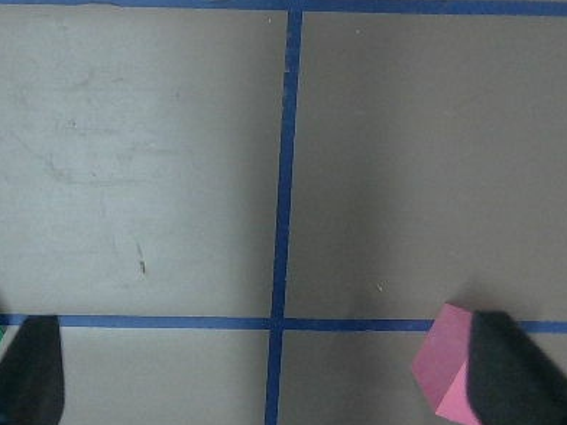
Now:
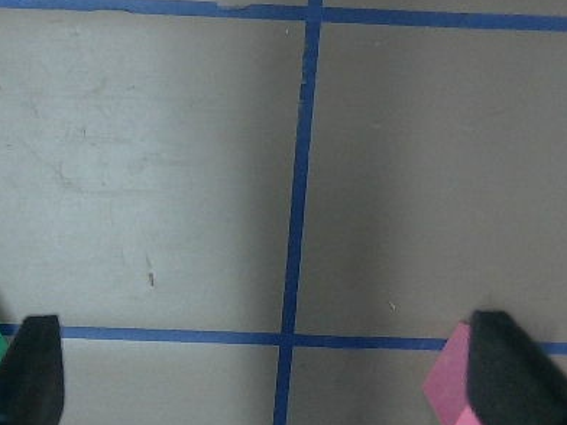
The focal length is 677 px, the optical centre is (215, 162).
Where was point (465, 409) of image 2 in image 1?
[450, 387]
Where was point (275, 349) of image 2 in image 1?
[266, 333]
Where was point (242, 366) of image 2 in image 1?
[234, 351]
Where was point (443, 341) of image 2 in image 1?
[430, 322]
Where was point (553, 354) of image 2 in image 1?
[538, 333]
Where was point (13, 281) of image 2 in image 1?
[8, 271]
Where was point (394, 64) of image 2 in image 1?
[375, 51]
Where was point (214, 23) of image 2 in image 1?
[199, 15]
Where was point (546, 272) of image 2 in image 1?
[529, 252]
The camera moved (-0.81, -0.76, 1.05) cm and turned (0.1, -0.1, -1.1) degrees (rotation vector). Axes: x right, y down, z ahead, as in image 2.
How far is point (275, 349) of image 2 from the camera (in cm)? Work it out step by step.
In image 1: (266, 333)
Lens distortion: small
With the camera's turn undone = (266, 333) rotated by (-0.1, 0.1, 1.1) degrees = (264, 335)
Parallax in y = 335 - 349 = -14 px
Pixels from centre = 335 - 162 = 173 px
Depth = (focal length * move down - pixels from centre * move ahead) / parallax = (677 * (-0.76) - 173 * 1.05) / (-14) = (-514.52 - 181.65) / (-14) = -696.17 / (-14) = 49.7 cm
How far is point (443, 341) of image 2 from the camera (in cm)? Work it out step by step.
In image 1: (430, 322)
Lens distortion: small
With the camera's turn undone = (430, 322) rotated by (-0.1, 0.1, 1.1) degrees = (428, 327)
Parallax in x = 428 - 443 = -15 px
Pixels from centre = 428 - 215 = 213 px
Depth = (focal length * move right - pixels from centre * move ahead) / parallax = (677 * (-0.81) - 213 * 1.05) / (-15) = (-548.37 - 223.65) / (-15) = -772.02 / (-15) = 51.5 cm
